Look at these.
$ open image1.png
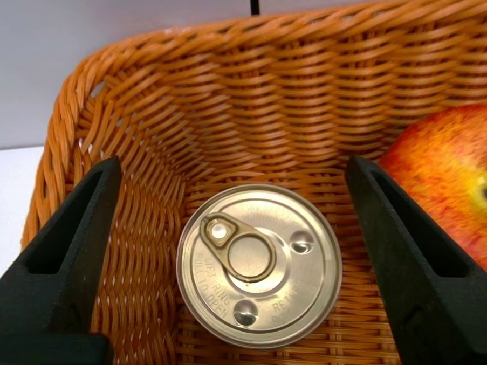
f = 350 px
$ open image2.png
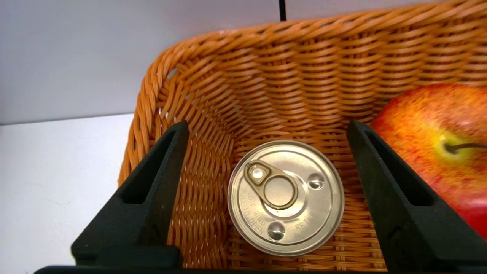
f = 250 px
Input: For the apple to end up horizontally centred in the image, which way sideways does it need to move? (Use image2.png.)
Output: left
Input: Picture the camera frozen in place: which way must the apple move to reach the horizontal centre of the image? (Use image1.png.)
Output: left
